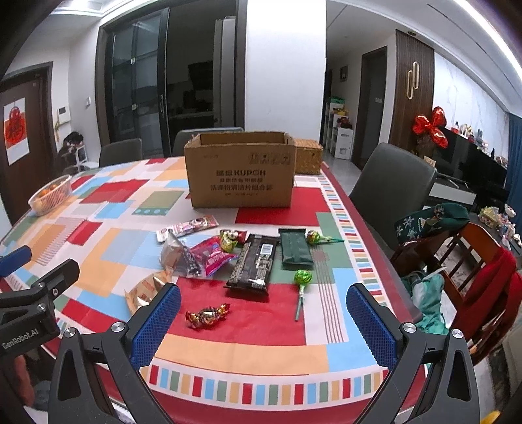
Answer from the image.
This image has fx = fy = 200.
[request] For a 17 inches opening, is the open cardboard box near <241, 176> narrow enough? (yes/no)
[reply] yes
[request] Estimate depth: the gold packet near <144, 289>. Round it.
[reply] 9 inches
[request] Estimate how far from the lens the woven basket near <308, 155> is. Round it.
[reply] 24 inches
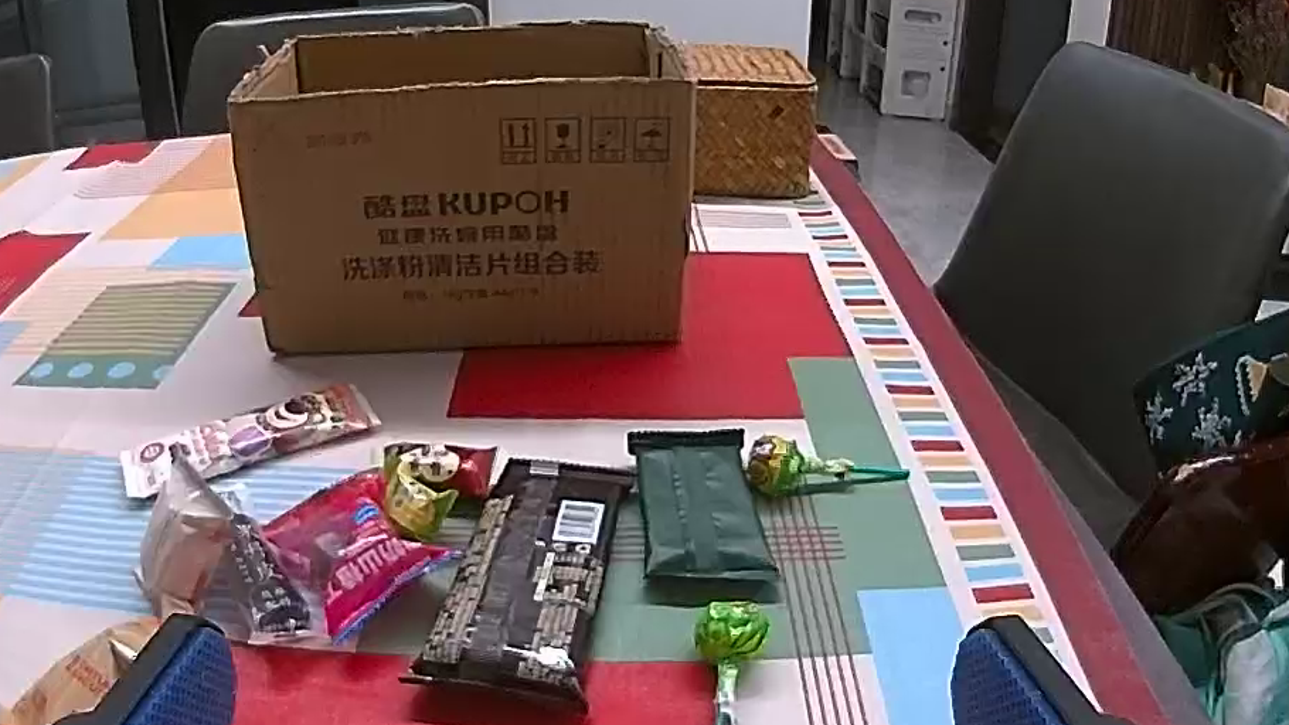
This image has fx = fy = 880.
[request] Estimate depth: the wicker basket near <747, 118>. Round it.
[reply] 25 inches
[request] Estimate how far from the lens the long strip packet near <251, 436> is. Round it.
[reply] 15 inches
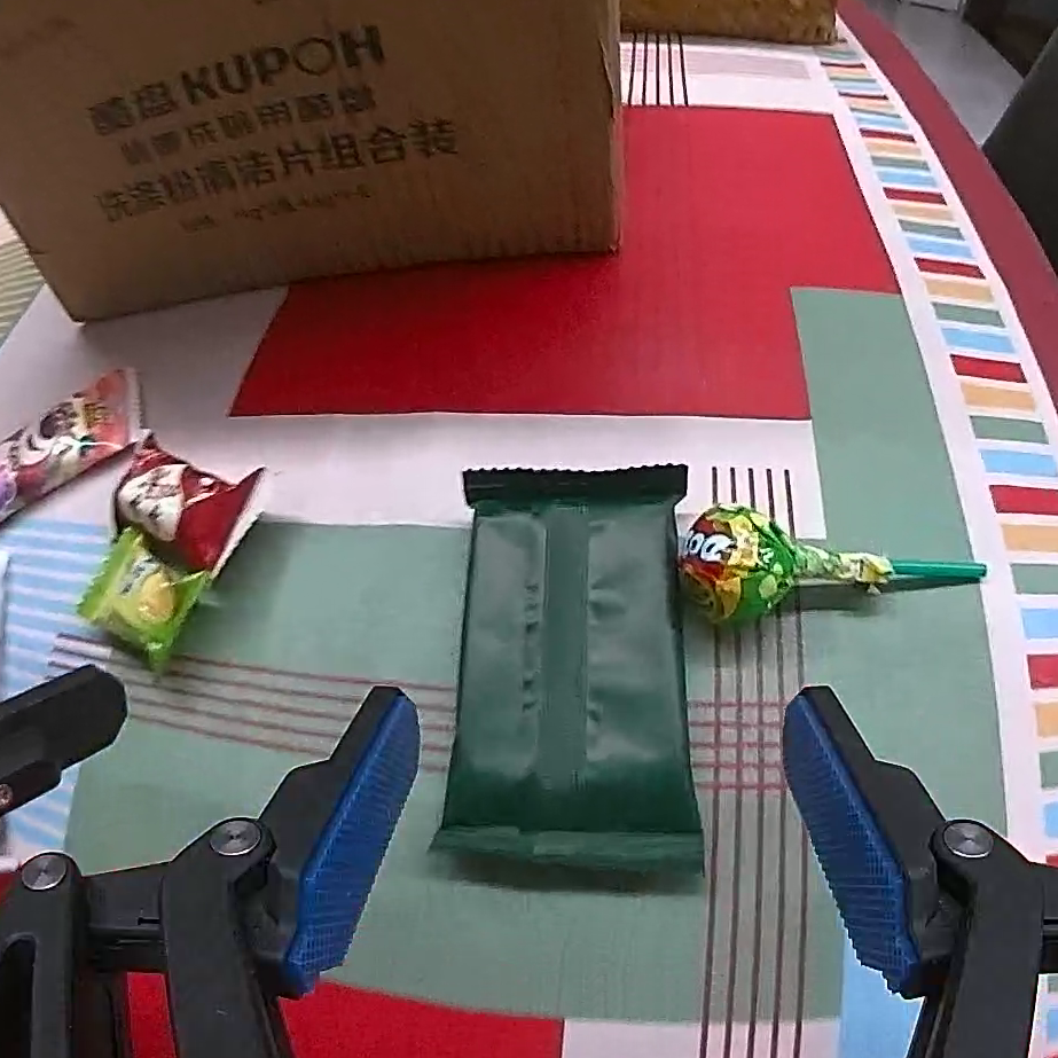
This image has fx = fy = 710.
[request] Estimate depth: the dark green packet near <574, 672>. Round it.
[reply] 6 inches
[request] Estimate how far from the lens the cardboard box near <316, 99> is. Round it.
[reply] 7 inches
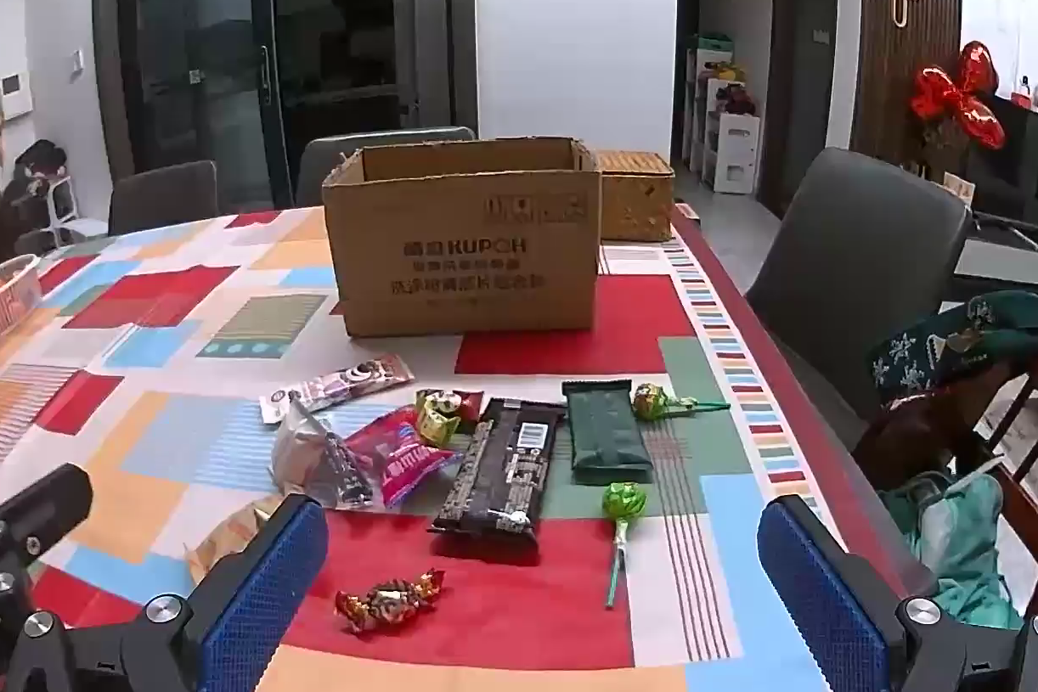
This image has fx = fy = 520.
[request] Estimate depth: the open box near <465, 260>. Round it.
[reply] 17 inches
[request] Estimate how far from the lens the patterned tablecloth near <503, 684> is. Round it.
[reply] 8 inches
